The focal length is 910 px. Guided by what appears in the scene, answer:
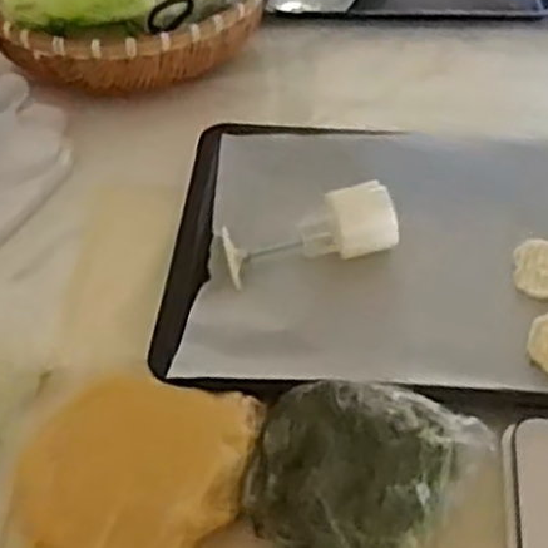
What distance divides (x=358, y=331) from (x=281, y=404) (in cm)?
14.0

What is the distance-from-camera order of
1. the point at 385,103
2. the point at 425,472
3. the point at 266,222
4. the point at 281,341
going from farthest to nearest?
the point at 385,103
the point at 266,222
the point at 281,341
the point at 425,472

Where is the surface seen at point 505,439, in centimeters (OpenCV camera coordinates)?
(16.0, 11.4, 62.8)

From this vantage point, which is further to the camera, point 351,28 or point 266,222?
point 351,28

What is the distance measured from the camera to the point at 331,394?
60.2 cm

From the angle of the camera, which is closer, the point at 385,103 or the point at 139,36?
the point at 139,36

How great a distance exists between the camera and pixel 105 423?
2.076ft

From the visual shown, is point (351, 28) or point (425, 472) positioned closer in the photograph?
point (425, 472)

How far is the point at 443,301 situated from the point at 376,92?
328mm

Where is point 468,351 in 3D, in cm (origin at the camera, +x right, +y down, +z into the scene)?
(15.6, 6.2, 72.6)

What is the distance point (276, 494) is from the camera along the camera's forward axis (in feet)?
1.924

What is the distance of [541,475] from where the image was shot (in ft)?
1.965

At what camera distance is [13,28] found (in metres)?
0.888

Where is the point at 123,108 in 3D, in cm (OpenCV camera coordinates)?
(-15.7, -17.3, 94.6)

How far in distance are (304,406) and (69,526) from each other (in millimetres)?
163

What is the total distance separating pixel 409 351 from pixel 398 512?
0.182 metres

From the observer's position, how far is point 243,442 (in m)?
0.622

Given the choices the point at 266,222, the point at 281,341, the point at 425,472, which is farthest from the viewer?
the point at 266,222

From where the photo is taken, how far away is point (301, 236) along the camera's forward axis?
771mm

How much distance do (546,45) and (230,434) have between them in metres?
0.651

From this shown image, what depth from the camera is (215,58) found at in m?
0.934

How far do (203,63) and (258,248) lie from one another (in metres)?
0.251

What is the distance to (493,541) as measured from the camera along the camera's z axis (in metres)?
0.602
